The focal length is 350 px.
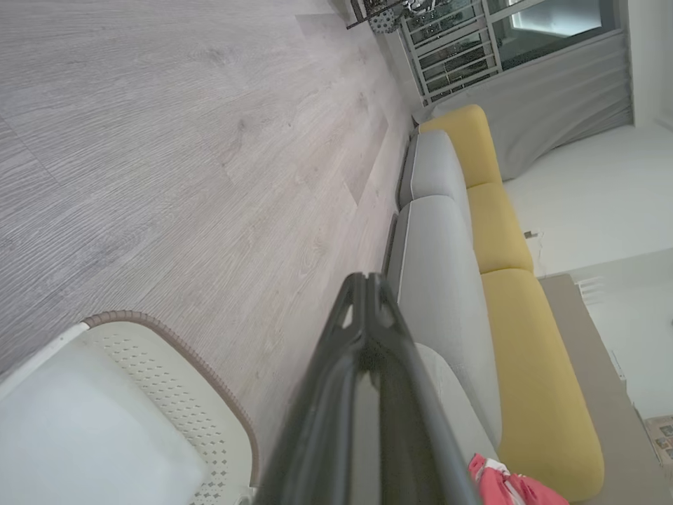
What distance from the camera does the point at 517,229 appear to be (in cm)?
222.8

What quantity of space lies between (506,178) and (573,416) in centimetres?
274.4

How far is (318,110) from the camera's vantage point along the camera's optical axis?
4.342ft

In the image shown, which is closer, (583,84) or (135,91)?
(135,91)

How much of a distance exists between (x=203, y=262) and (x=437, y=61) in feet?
11.860

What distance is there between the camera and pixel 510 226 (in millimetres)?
2238

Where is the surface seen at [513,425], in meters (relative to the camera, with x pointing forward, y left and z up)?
(1.267, -0.683, -0.673)

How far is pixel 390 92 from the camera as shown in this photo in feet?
8.816

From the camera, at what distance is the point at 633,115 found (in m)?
3.015

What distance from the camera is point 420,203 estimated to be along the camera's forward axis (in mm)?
1785

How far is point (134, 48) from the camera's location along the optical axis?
641 millimetres

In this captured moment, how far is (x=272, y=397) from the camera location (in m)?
0.735

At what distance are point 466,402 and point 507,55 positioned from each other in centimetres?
372.7

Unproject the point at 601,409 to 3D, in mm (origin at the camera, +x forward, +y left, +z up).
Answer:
(1401, -1183, -708)

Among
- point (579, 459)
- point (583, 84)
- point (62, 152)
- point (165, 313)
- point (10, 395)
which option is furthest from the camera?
point (583, 84)

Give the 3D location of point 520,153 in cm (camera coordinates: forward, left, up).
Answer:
(329.4, -188.4, 102.5)

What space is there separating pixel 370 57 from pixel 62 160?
7.635 feet

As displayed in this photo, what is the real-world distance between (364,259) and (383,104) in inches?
57.95

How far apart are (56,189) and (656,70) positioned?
444.4 cm

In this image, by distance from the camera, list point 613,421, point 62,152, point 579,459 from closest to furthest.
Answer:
1. point 62,152
2. point 579,459
3. point 613,421

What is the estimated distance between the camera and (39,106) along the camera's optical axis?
0.482 m

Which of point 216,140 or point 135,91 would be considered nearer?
point 135,91

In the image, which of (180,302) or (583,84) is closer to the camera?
(180,302)
